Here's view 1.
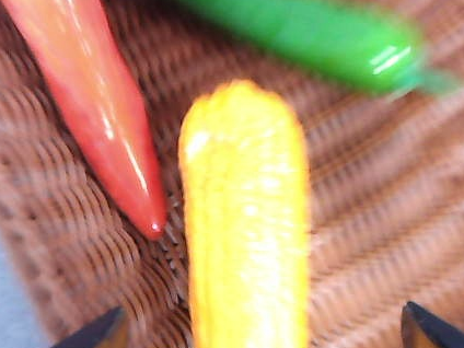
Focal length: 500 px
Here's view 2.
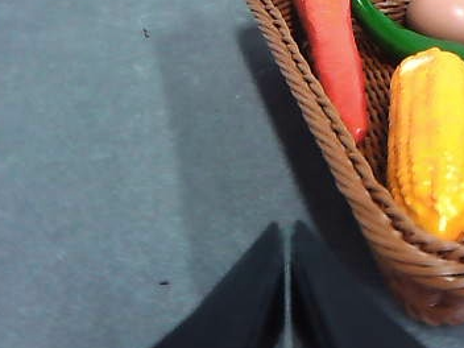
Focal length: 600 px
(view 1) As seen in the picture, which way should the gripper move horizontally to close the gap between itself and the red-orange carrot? Left.
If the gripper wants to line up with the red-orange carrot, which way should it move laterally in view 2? Right.
